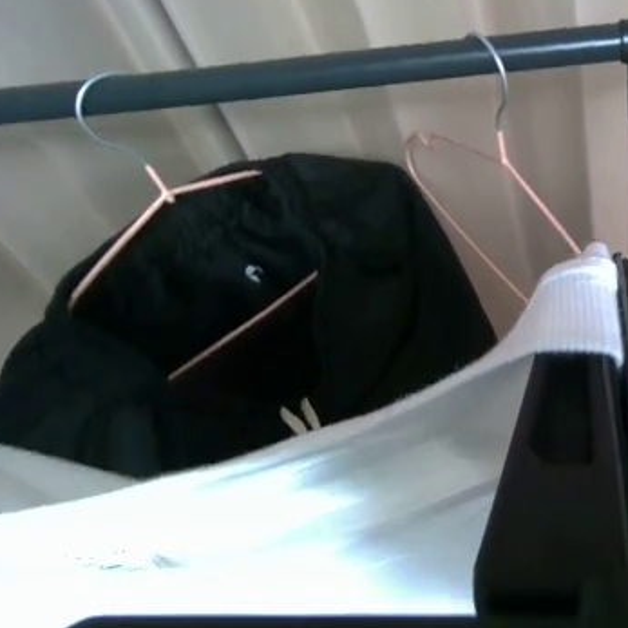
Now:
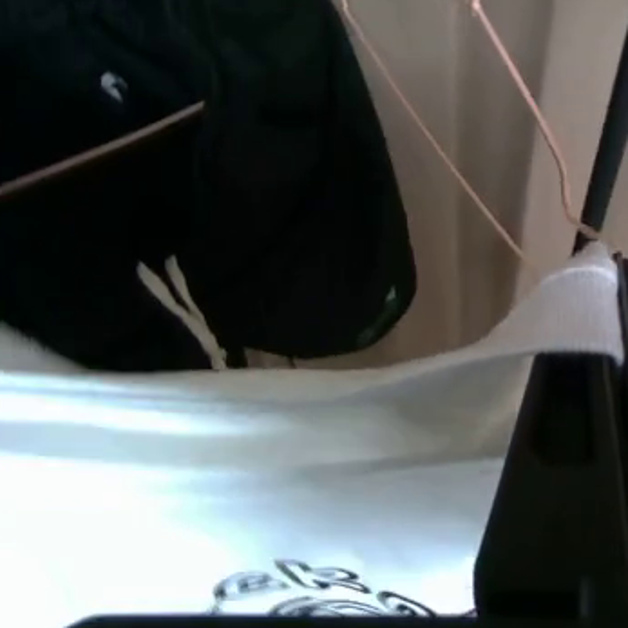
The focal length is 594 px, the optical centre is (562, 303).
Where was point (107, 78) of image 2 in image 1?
[249, 269]
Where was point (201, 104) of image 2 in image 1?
[315, 272]
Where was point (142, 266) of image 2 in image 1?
[284, 410]
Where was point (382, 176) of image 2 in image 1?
[466, 299]
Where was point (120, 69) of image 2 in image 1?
[257, 260]
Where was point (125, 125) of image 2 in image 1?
[263, 302]
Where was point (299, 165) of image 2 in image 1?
[395, 304]
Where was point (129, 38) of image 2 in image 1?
[261, 237]
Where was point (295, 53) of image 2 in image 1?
[381, 217]
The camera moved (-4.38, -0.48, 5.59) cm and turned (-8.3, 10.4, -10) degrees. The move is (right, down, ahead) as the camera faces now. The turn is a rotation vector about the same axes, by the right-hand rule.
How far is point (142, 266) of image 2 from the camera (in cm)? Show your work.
Same point in image 1: (284, 410)
Lens distortion: small
Corrected for the turn = (284, 410) rotated by (8.3, -10.4, 10) degrees = (134, 265)
Disparity in x = 134 - 142 = -8 px, too small to triangulate
Estimated depth ~ 43.6 cm
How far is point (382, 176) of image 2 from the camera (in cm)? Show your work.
Same point in image 1: (466, 299)
Lens distortion: small
Corrected for the turn = (466, 299) rotated by (8.3, -10.4, 10) degrees = (359, 183)
Disparity in x = 359 - 382 = -23 px
Pixels from centre = 359 - 562 = -203 px
Depth = (focal length * move right - pixels from centre * move ahead) / disparity = (594 * (-4.38) - (-203) * 5.59) / (-23) = (-2601.72 - (-1134.77)) / (-23) = -1466.95 / (-23) = 63.8 cm
